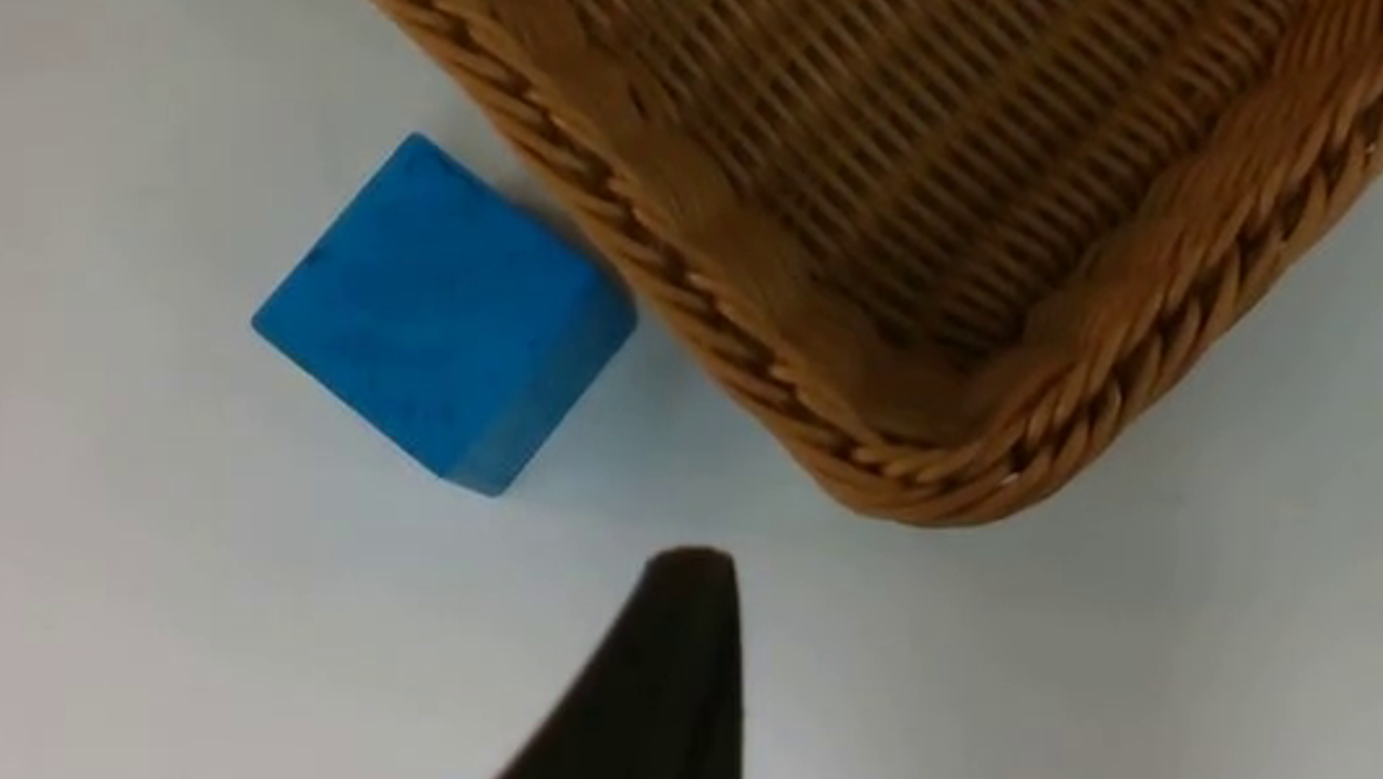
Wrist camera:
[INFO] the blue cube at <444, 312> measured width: 6.3 centimetres
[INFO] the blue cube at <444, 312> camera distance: 30.3 centimetres
